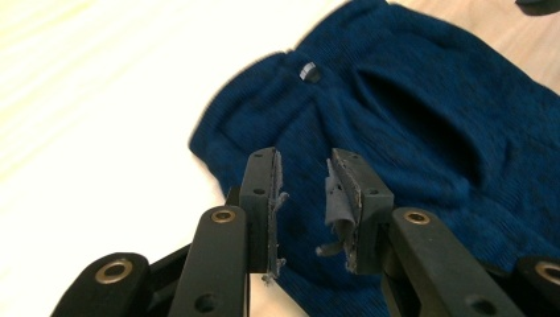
The fabric at <423, 132> sits 6.5 in from the camera.
The point at <36, 155> sits 6.6 in from the camera.
The point at <274, 116> sits 6.4 in from the camera.
The point at <535, 197> sits 6.2 in from the camera.
